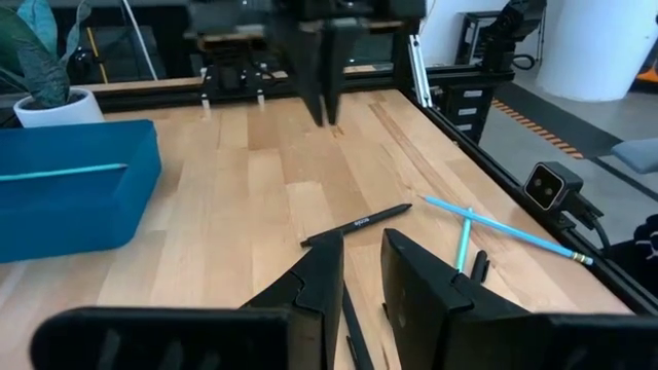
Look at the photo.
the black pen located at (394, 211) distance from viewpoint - 39 centimetres.
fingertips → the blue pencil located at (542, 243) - 33 centimetres.
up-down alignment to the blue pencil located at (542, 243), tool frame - 12 centimetres down.
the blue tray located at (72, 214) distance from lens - 31 centimetres.
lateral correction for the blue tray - Left.
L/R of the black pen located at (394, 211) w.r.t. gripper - Right.
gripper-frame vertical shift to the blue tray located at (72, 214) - 7 centimetres down.
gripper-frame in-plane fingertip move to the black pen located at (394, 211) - 6 centimetres right and 10 centimetres down.
